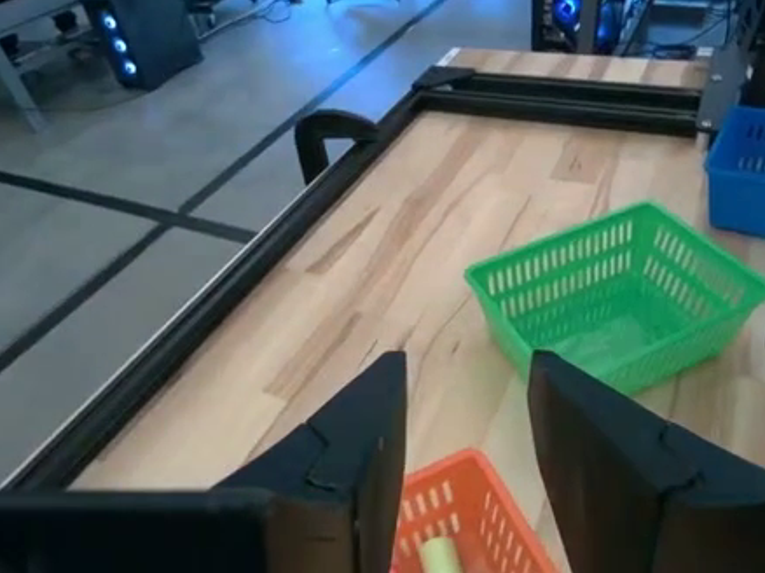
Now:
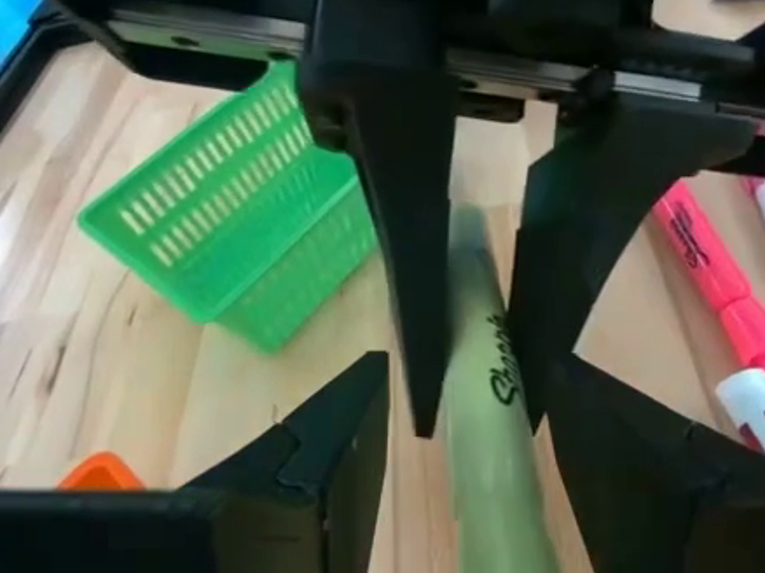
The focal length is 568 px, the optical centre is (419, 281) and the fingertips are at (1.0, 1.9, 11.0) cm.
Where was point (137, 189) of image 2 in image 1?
[506, 264]
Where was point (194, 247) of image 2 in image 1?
[518, 316]
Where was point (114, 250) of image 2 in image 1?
[481, 299]
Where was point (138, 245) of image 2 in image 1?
[489, 304]
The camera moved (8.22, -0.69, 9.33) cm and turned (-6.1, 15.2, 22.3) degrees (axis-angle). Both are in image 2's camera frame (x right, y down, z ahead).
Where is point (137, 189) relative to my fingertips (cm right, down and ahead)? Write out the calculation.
Match in image 1: (506, 264)
Lens distortion: small
Corrected for the turn = (506, 264) rotated by (6.1, -15.2, -22.3) degrees = (333, 202)
Shift in x = 333 - 137 = 196 px
Pixels from centre = 333 - 419 = -86 px
Depth = (focal length * move right - pixels from centre * move ahead) / shift = (568 * 8.22 - (-86) * 9.33) / 196 = (4668.96 - (-802.38)) / 196 = 5471.34 / 196 = 27.9 cm
Right of the camera ≈ -14.0 cm
Down from the camera ≈ -4.6 cm
From the fingertips = (right, down, depth) - fingertips = (-14.0, -4.6, 27.9) - (1.0, 1.9, 11.0) = (-15.0, -6.5, 16.9) cm
Is that point where the fingertips would close? no
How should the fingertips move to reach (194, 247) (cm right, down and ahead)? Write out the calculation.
Match in image 1: (518, 316)
Lens distortion: small
Corrected for the turn = (518, 316) rotated by (6.1, -15.2, -22.3) degrees = (364, 246)
Shift in x = 364 - 194 = 170 px
Pixels from centre = 364 - 419 = -55 px
Depth = (focal length * move right - pixels from centre * move ahead) / shift = (568 * 8.22 - (-55) * 9.33) / 170 = (4668.96 - (-513.15)) / 170 = 5182.11 / 170 = 30.5 cm
Right of the camera = (x - centre x) * depth / focal length = (194 - 419) * 30.5 / 568 = -12.1 cm
Down from the camera = (y - centre y) * depth / focal length = (247 - 281) * 30.5 / 568 = -1.8 cm
From the fingertips = (right, down, depth) - fingertips = (-12.1, -1.8, 30.5) - (1.0, 1.9, 11.0) = (-13.1, -3.7, 19.5) cm
Is that point where the fingertips would close? no
